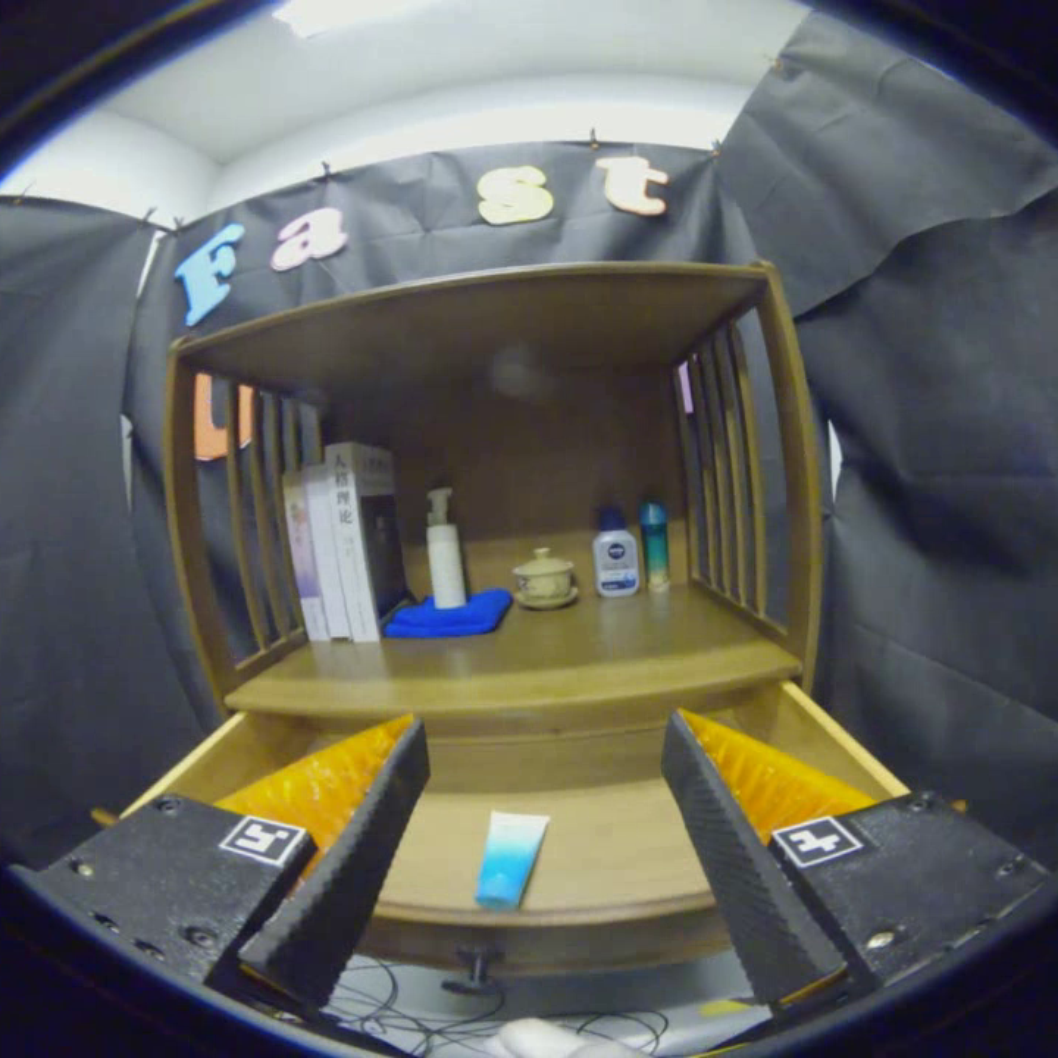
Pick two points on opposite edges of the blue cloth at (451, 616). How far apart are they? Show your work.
Physical size ≈ 15.7 cm
Edge pixels: (387, 626), (508, 608)
Size in the image = √((508 − 387)² + (626 − 608)²) = 122 px
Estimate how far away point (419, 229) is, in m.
1.027
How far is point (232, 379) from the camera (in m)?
0.427
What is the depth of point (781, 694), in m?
0.345
